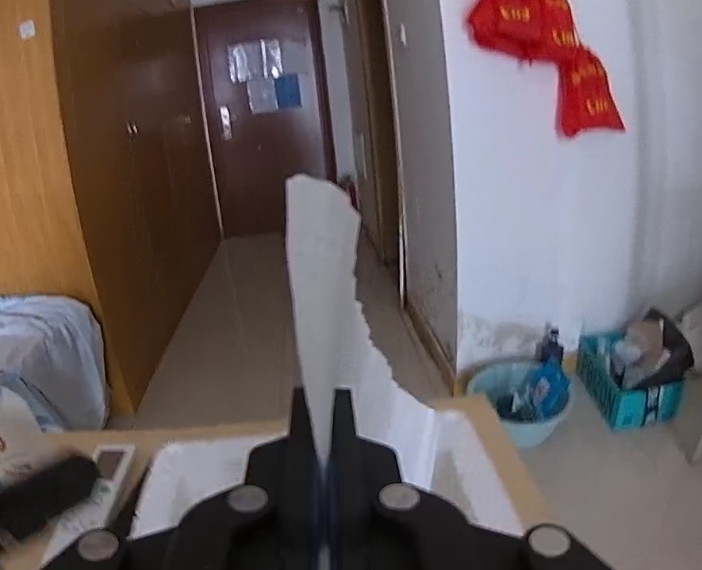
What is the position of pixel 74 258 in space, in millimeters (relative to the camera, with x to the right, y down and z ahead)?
(-986, -91, 1538)

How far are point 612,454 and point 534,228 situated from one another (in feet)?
2.630

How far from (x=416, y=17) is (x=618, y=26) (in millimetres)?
737

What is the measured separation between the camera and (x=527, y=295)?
1659 millimetres

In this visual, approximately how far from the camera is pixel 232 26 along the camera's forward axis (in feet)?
11.455

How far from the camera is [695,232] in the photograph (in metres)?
1.647

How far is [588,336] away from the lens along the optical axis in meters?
1.743

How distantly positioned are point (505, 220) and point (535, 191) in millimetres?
143

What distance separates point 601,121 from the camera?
1.363 meters

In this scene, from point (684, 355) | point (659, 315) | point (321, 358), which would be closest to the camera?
point (321, 358)

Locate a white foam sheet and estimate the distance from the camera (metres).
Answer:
(324, 292), 0.108 metres

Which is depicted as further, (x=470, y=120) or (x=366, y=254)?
(x=366, y=254)

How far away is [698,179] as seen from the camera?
5.134ft

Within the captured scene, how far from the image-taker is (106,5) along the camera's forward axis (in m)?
1.694

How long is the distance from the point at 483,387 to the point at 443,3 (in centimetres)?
128.4

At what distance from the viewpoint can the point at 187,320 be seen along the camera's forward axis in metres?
2.635

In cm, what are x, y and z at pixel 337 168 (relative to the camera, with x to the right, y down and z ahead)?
(-10.8, -97.9, 401.5)

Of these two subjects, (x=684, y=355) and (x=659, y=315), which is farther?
(x=659, y=315)
